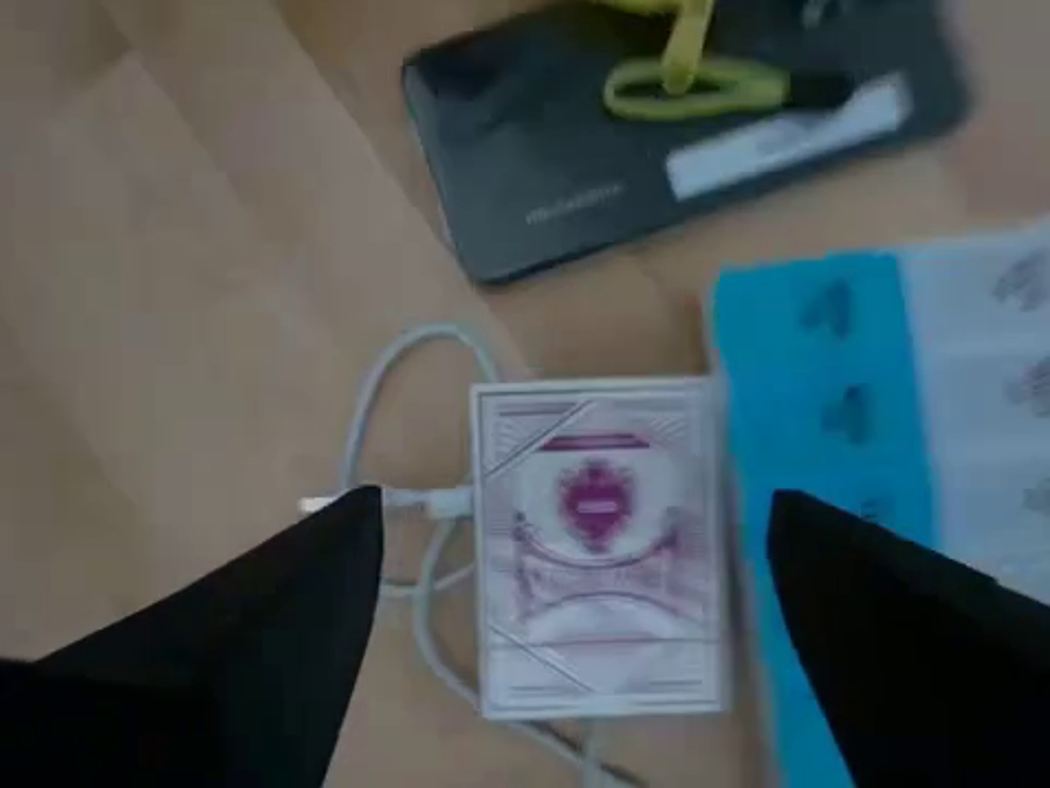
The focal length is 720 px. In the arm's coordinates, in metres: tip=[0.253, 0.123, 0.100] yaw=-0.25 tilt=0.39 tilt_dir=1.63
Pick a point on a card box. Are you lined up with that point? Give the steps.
Card box: at (591, 544)
Going straight down, the gripper lands at: (592, 467)
Offset right in the picture ≈ 0.000 m
Offset up in the picture ≈ -0.021 m
Picture right, in the arm's axes = (cos(yaw), sin(yaw)) = (cos(-0.25), sin(-0.25)) = (0.969, -0.247)
Picture up, in the arm's axes = (-sin(yaw), cos(yaw)) = (0.247, 0.969)
Move = offset right * picture right + offset up * picture up = 0.000 * (0.969, -0.247) + (-0.021) * (0.247, 0.969) = (-0.005, -0.020) m
Goal = tip + move = (0.253, 0.123) + (-0.005, -0.020) = (0.248, 0.103) m
Distance to move = sqrt((-0.005)^2 + (-0.020)^2) = 0.021 m
Lined up (within 0.02 m)? 0.021 >= 0.02, so no
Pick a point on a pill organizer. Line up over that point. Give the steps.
Pill organizer: at (949, 414)
Going straight down, the gripper lands at: (592, 467)
Offset right in the picture ≈ 0.102 m
Offset up in the picture ≈ 0.015 m
Picture right, in the arm's axes = (cos(yaw), sin(yaw)) = (cos(-0.25), sin(-0.25)) = (0.969, -0.247)
Picture up, in the arm's axes = (-sin(yaw), cos(yaw)) = (0.247, 0.969)
Move = offset right * picture right + offset up * picture up = 0.102 * (0.969, -0.247) + 0.015 * (0.247, 0.969) = (0.103, -0.011) m
Goal = tip + move = (0.253, 0.123) + (0.103, -0.011) = (0.356, 0.112) m
Distance to move = sqrt(0.103^2 + (-0.011)^2) = 0.104 m
Lined up to begin with (within 0.02 m)? 0.104 >= 0.02, so no
